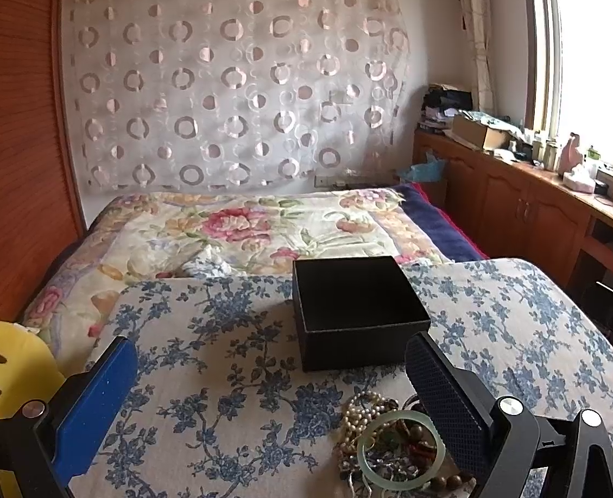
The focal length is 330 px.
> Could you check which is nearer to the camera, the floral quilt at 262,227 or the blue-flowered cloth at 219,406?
blue-flowered cloth
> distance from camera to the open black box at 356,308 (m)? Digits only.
0.404
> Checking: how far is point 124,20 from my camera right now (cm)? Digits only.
149.1
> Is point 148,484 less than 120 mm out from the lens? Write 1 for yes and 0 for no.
0
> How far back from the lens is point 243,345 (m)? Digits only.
0.350
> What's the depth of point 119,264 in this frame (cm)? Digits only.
89.1
